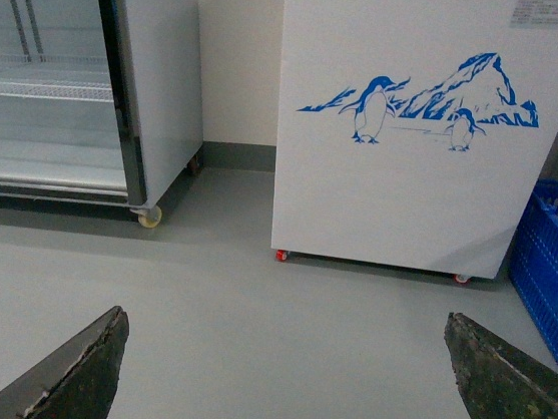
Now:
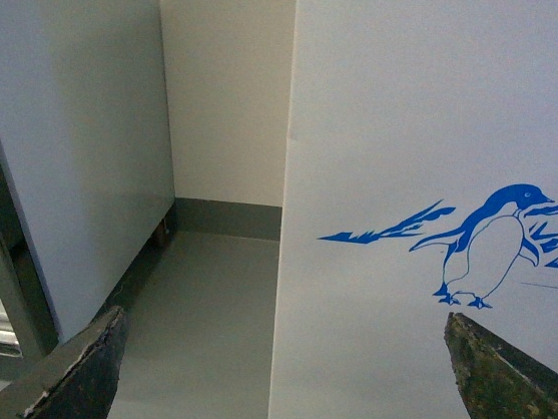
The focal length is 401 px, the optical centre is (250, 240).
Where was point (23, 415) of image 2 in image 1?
on the gripper
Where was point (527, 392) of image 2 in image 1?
on the gripper
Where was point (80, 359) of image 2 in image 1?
on the gripper
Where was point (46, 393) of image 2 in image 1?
on the gripper
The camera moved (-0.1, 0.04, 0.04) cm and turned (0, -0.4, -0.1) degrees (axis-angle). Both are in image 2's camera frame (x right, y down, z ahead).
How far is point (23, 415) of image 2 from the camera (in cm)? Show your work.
Same point in image 1: it moves with the camera, so can't triangulate
Estimated depth ≈ 6.3 cm
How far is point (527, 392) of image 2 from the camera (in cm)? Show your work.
Same point in image 1: it moves with the camera, so can't triangulate
Estimated depth ≈ 7.4 cm
